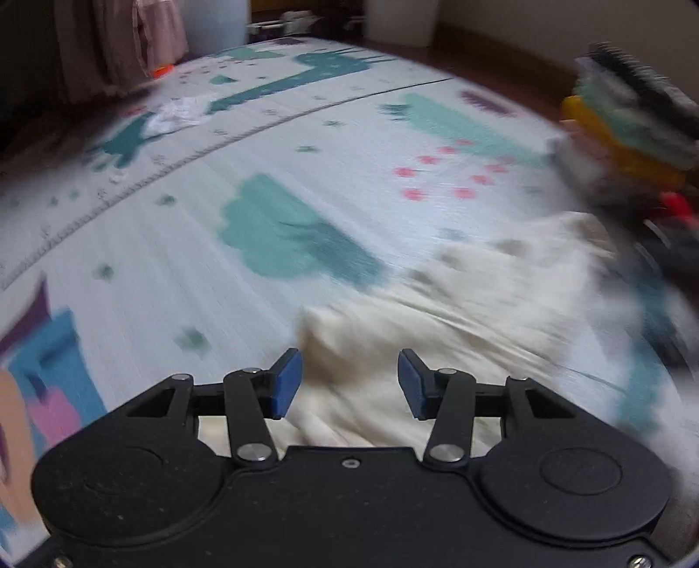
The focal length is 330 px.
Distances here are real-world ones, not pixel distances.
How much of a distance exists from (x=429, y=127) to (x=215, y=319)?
44.7cm

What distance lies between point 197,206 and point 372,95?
0.424 m

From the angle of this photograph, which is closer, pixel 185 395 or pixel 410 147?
pixel 185 395

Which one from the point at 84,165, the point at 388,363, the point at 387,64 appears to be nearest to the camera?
the point at 388,363

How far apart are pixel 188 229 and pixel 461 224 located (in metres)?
0.296

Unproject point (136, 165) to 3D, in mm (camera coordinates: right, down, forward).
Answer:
(-315, -170, 380)

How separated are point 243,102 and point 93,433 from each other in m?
0.611

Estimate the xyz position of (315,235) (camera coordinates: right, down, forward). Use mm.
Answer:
(-34, -44, 314)

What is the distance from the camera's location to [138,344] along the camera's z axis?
0.742ft

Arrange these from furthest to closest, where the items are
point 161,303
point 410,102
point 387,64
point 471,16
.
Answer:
point 471,16 > point 387,64 > point 410,102 > point 161,303

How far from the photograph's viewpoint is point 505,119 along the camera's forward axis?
56.8 cm

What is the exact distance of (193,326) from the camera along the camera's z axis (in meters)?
0.243

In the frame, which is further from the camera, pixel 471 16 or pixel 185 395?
pixel 471 16

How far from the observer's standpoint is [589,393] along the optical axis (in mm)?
227

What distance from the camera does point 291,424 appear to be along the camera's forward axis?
0.196 m

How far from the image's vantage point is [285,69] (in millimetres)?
656

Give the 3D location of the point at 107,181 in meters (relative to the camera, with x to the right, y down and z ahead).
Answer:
(-0.354, -0.146, 0.358)

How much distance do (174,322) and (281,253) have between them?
0.385 feet

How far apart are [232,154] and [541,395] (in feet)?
1.443

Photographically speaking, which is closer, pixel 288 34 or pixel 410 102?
pixel 410 102

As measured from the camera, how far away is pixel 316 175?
1.232 ft

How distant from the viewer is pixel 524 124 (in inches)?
22.53

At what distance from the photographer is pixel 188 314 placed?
249mm
